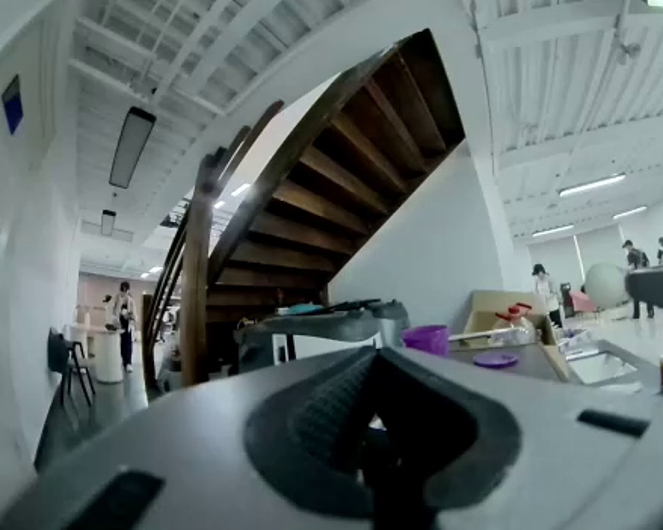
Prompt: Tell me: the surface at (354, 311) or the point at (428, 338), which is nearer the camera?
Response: the point at (428, 338)

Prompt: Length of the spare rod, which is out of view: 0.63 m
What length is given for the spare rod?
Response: The spare rod's length is given as 0.63 m.

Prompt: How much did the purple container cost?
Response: I can't tell its price from the photo.

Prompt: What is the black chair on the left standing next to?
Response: The black chair is next to a white, rounded piece of furniture like a table or counter.

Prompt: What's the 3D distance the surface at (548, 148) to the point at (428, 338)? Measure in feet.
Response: ~9.0 feet

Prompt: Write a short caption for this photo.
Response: Cluttered worktop beneath a wooden staircase

